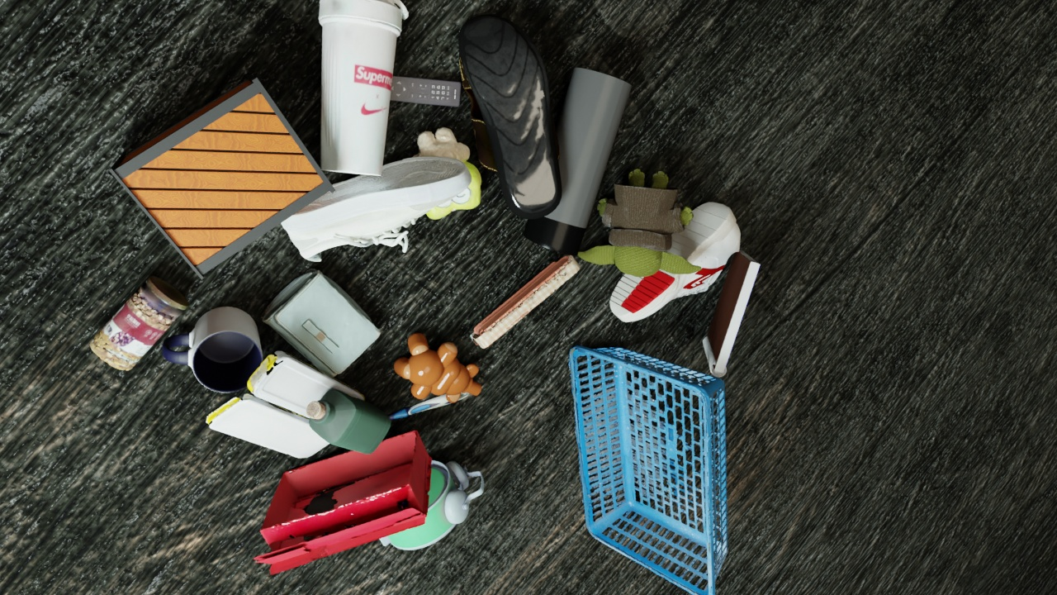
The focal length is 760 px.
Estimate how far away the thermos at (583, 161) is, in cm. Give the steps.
Opposite edges: (605, 73), (549, 249)
Actual span across the line of sight: about 25.4 cm
Apparent span = sqrt((605 - 549)^2 + (249 - 73)^2) = 185 px
Distance from the camera = focal length * actual span / apparent span = 760 * 25.4 / 185 = 104.3 cm
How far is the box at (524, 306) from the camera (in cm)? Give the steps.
Opposite edges: (473, 342), (575, 258)
Actual span across the line of sight: about 18.9 cm
Apparent span = sqrt((575 - 473)^2 + (342 - 258)^2) = 132 px
Distance from the camera = focal length * actual span / apparent span = 760 * 18.9 / 132 = 108.8 cm
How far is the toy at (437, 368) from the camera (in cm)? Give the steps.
Opposite edges: (393, 367), (479, 368)
Actual span across the line of sight: about 12.2 cm
Apparent span = sqrt((479 - 393)^2 + (368 - 367)^2) = 86 px
Distance from the camera = focal length * actual span / apparent span = 760 * 12.2 / 86 = 107.8 cm
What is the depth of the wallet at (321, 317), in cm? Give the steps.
Opposite edges: (283, 288), (361, 356)
Actual span across the line of sight: about 13.5 cm
Apparent span = sqrt((361 - 283)^2 + (356 - 288)^2) = 103 px
Distance from the camera = focal length * actual span / apparent span = 760 * 13.5 / 103 = 99.6 cm
